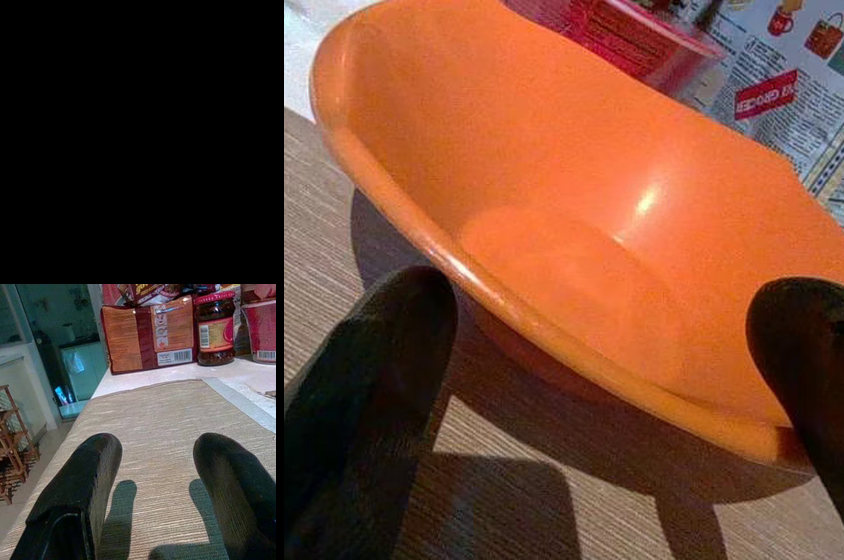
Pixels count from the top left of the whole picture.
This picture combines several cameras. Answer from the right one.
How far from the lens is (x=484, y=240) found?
170 millimetres

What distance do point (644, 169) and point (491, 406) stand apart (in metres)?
0.124

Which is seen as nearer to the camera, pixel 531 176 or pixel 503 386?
pixel 503 386

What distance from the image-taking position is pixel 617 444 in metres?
0.146

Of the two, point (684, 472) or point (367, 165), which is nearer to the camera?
point (367, 165)

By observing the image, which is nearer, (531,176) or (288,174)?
(288,174)

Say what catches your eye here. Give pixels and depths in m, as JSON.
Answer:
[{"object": "white bag", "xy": [831, 109], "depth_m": 0.254}]

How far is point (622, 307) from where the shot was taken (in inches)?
6.93

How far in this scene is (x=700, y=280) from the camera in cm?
19.3

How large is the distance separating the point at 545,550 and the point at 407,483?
50 mm

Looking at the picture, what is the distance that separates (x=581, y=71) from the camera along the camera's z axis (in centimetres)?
21.6

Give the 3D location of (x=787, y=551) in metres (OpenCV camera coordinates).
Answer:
(0.060, 0.072, 0.147)

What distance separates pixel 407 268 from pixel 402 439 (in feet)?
0.102

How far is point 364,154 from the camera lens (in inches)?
3.56

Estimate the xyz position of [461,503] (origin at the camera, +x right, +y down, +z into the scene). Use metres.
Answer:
(-0.021, 0.046, 0.113)

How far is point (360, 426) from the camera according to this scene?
62 mm

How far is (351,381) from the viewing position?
6.5cm

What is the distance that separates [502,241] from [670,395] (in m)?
0.103
